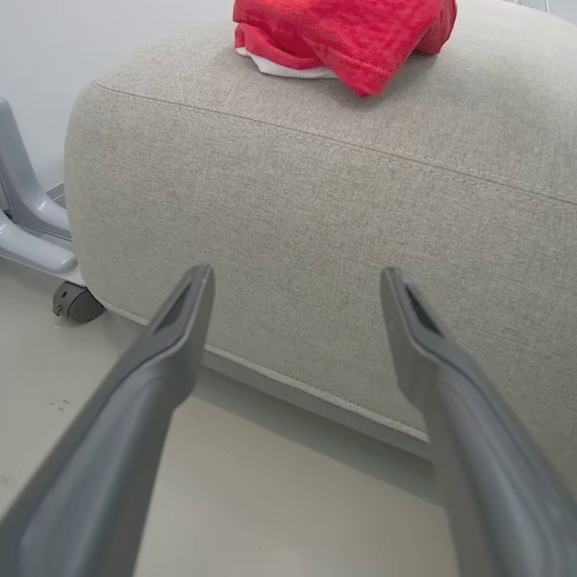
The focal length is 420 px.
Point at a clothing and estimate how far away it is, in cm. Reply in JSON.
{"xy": [348, 19], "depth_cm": 25.6}
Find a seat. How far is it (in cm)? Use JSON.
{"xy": [420, 263], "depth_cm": 25.1}
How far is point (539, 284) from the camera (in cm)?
23.3
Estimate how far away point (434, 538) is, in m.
0.357
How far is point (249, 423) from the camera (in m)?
0.434
